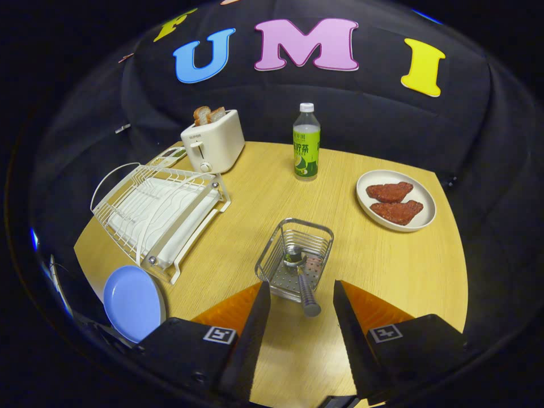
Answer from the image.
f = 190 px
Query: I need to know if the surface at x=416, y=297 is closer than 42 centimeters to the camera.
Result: Yes
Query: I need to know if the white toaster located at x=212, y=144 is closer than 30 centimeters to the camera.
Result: No
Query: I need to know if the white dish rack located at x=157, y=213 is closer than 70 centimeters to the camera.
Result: Yes
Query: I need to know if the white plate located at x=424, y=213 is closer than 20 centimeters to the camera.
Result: No
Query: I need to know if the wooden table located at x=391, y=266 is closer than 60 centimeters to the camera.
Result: Yes
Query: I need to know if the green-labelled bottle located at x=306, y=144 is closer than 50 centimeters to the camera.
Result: Yes
